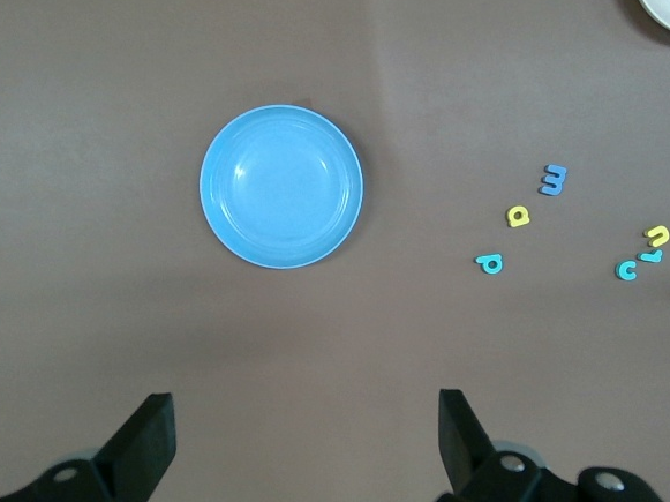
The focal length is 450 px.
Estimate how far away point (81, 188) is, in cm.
56.7
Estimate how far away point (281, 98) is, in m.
0.552
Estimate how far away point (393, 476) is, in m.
0.608
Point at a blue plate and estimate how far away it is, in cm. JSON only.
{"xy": [280, 173], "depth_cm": 55.6}
